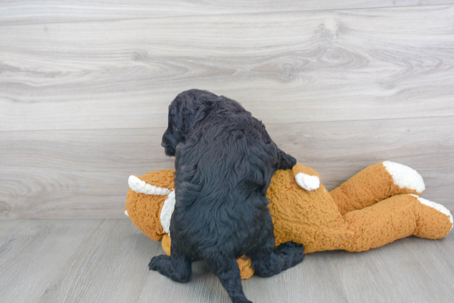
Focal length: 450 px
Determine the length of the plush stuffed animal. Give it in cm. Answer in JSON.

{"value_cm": 60.0}

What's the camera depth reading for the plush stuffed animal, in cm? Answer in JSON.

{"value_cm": 82.8}

